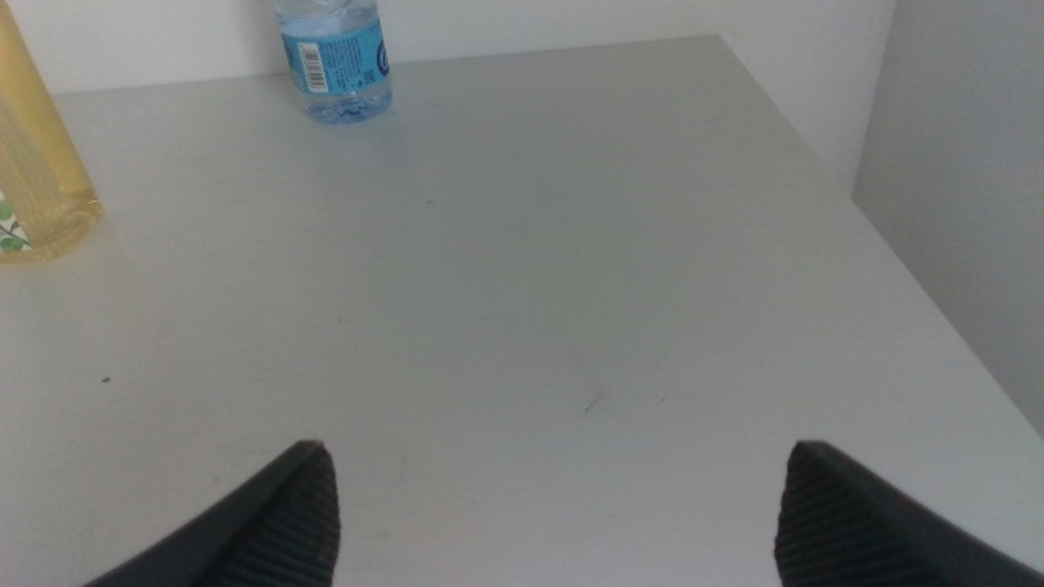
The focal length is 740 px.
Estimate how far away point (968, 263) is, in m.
0.561
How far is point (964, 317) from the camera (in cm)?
57.0
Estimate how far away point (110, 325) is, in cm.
35.8
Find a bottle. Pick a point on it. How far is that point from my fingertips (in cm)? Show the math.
Where the fingertips would meet: at (563, 488), depth ≈ 11.9 cm
Bottle: at (328, 26), depth ≈ 48.4 cm
Forward = object depth − fingertip depth = 48.4 − 11.9 = 36.5 cm
Right of the fingertips ≈ -13.3 cm
Down from the fingertips ≈ -20.5 cm
Total distance = √(forward² + right² + down²) = √(36.5² + (-13.3)² + (-20.5)²) = 43.9 cm
